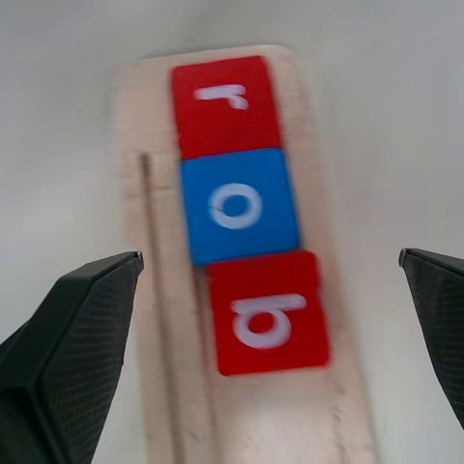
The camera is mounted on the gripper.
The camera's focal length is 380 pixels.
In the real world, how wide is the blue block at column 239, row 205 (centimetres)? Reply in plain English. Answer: The span of the blue block at column 239, row 205 from edge to edge is 3.2cm.
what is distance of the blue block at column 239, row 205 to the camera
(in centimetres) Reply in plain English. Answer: In camera coordinates, the blue block at column 239, row 205 has a depth of 11.2cm.
